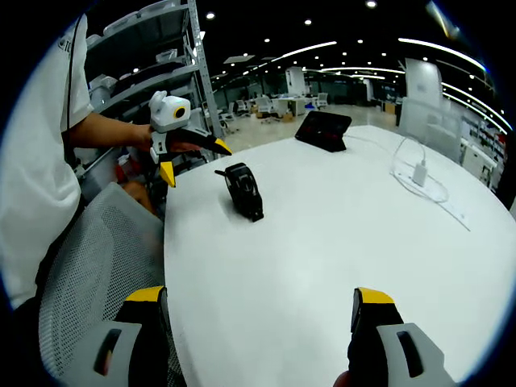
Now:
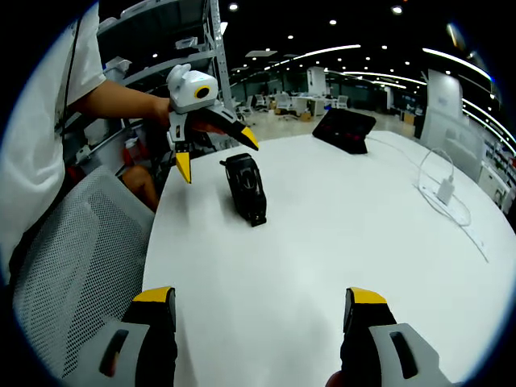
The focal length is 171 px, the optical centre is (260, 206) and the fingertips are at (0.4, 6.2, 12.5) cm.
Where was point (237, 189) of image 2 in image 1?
[238, 193]
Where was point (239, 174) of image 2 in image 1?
[239, 180]
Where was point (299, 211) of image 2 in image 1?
[290, 206]
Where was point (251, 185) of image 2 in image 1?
[249, 188]
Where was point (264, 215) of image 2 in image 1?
[262, 211]
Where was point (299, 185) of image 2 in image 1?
[287, 185]
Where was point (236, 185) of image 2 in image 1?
[237, 189]
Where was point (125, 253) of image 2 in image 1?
[142, 259]
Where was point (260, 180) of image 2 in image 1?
[255, 183]
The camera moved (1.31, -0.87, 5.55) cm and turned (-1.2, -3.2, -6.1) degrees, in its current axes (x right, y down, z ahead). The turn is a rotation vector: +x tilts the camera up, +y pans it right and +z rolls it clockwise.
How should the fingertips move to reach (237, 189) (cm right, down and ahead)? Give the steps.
In image 1: (238, 193)
Lens distortion: small
Without the rotation = (238, 193) rotated by (1.2, 3.2, 6.1) degrees = (249, 188)
Parallax in x = 249 - 237 = 12 px
Pixels from centre = 249 - 260 = -11 px
Depth = (focal length * move right - pixels from centre * move ahead) / parallax = (171 * 1.31 - (-11) * 5.55) / 12 = (224.01 - (-61.05)) / 12 = 285.06 / 12 = 23.8 cm
Right of the camera = (x - centre x) * depth / focal length = (237 - 260) * 23.8 / 171 = -3.2 cm
Down from the camera = (y - centre y) * depth / focal length = (189 - 206) * 23.8 / 171 = -2.4 cm
From the fingertips = (right, down, depth) - fingertips = (-3.2, -2.4, 23.8) - (0.4, 6.2, 12.5) = (-3.6, -8.6, 11.3) cm
Between the fingers? no
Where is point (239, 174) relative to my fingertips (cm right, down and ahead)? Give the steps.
In image 1: (239, 180)
Lens distortion: too large to triangulate
Depth: about 23.4 cm
Right of the camera = (x - centre x) * depth / focal length = (239 - 260) * 23.4 / 171 = -2.9 cm
Down from the camera = (y - centre y) * depth / focal length = (174 - 206) * 23.4 / 171 = -4.4 cm
From the fingertips = (right, down, depth) - fingertips = (-2.9, -4.4, 23.4) - (0.4, 6.2, 12.5) = (-3.3, -10.6, 10.9) cm
Between the fingers? no
